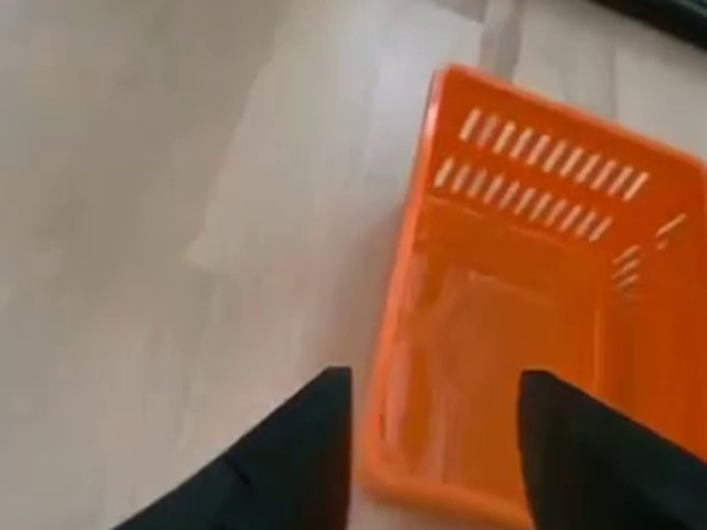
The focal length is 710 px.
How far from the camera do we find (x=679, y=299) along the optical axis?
248 mm

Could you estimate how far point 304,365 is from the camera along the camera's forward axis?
0.24 meters

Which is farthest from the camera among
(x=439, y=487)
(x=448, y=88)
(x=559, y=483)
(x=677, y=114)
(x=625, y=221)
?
(x=677, y=114)

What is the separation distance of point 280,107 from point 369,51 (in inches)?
2.36

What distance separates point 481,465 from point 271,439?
0.579 ft

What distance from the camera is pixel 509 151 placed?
10.78 inches

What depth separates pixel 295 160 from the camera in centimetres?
28.3

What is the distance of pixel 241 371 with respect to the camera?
0.764 ft

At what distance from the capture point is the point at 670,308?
251 mm

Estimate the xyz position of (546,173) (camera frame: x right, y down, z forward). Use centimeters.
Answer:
(7.7, -3.6, 27.8)

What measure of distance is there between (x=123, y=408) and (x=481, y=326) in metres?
0.13

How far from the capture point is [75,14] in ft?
0.94

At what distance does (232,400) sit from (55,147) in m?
0.11

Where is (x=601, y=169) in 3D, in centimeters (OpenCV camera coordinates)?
(9.7, -3.7, 27.3)

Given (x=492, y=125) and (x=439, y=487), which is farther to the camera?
(x=492, y=125)

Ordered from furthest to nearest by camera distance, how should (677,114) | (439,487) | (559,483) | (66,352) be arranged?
1. (677,114)
2. (66,352)
3. (439,487)
4. (559,483)

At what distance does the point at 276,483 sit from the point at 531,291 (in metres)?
0.23

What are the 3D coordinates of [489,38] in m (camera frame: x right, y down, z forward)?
(0.069, -0.115, 0.358)

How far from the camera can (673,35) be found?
1.343 feet

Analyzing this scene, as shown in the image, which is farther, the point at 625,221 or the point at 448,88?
the point at 625,221

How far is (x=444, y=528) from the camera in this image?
8.90 inches

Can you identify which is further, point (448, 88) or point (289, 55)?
point (289, 55)

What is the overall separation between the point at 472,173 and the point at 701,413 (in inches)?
4.83
